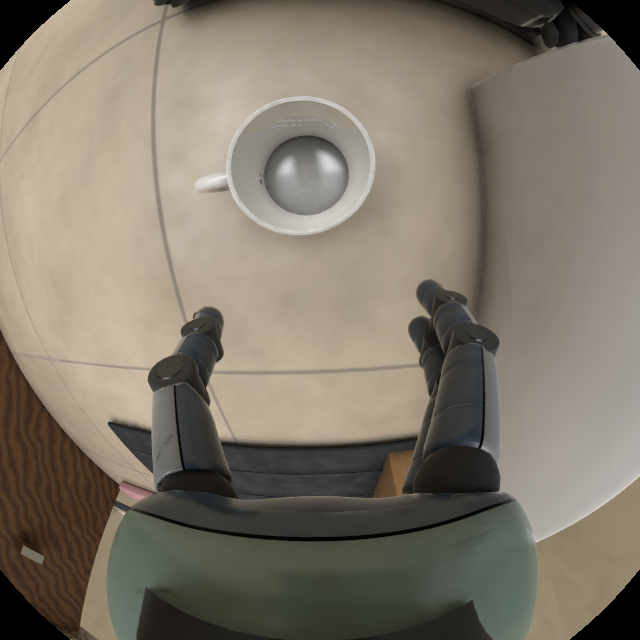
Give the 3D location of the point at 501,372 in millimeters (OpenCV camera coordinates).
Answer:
(199, 57, 212)

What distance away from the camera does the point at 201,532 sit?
0.023 m

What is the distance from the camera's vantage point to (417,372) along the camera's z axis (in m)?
0.310

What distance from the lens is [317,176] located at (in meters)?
0.191

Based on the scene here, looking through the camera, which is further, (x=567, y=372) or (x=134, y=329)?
(x=134, y=329)

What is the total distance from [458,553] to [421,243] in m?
0.250

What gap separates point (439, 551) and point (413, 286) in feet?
0.836

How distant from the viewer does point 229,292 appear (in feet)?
0.824

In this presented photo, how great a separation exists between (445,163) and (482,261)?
115 mm

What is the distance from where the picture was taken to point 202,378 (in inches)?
3.47

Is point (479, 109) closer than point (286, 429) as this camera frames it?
Yes

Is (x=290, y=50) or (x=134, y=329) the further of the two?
(x=134, y=329)

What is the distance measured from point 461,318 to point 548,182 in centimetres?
15.4

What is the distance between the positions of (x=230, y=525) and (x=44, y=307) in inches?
22.23

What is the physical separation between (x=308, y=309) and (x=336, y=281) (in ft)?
0.142

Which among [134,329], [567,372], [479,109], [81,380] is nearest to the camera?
[567,372]

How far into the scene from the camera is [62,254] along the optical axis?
0.690 feet

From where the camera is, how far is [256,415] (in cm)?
35.0

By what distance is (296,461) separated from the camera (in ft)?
1.283

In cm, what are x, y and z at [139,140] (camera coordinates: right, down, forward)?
(-19.3, -19.2, 16.0)

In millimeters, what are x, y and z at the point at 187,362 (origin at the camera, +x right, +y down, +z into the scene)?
(-49, 16, 81)

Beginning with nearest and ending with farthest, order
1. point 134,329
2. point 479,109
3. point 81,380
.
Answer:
1. point 479,109
2. point 134,329
3. point 81,380

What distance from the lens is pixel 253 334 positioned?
277 mm
